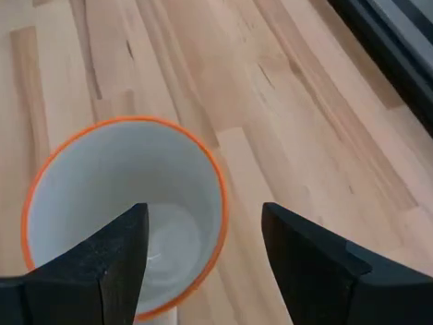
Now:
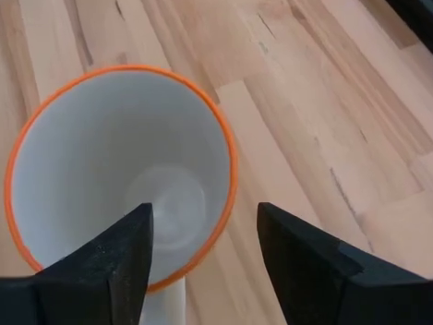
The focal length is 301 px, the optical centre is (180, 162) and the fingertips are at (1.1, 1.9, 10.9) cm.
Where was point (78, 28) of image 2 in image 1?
[90, 62]
